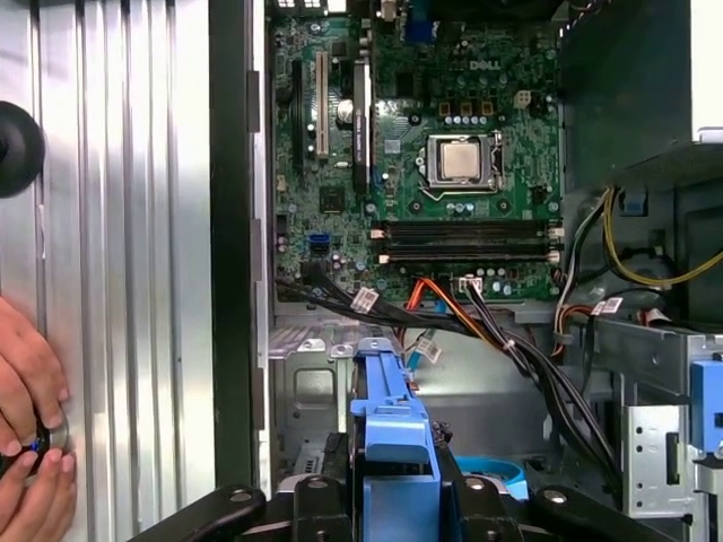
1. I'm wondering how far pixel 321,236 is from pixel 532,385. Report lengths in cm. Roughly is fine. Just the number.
23
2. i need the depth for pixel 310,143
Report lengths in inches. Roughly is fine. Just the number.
15
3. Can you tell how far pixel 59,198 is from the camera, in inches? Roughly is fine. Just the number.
15
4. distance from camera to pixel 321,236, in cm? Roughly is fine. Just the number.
37
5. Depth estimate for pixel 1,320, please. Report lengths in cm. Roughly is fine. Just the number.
36
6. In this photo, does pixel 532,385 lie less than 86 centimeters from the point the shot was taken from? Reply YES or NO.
YES
